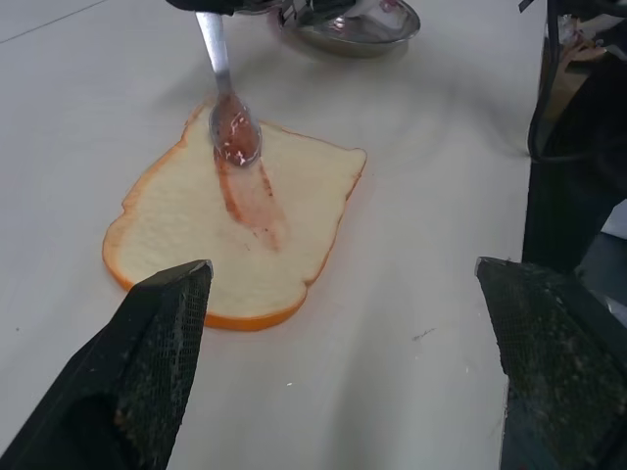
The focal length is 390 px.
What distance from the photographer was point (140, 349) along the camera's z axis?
0.064 meters

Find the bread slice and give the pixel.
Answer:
(235, 226)

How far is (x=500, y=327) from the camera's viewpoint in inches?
3.64

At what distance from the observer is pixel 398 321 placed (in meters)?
0.205

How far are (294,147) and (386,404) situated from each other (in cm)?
17.2

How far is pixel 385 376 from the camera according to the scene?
0.187 metres

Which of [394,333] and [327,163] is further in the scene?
[327,163]

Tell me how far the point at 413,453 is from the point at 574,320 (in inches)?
5.02

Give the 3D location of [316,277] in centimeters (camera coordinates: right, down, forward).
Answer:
(0.2, 2.1, 20.8)

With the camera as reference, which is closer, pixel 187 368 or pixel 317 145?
pixel 187 368

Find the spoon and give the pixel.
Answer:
(234, 123)

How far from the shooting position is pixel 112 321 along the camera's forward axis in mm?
68

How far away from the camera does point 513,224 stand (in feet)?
0.893

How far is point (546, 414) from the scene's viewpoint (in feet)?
0.234

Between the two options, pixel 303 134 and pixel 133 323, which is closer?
pixel 133 323

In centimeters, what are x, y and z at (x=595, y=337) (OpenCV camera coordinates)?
(4.5, 1.6, 6.2)

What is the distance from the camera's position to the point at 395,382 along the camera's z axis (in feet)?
0.608

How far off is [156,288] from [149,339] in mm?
13

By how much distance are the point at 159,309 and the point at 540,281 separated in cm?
7.3
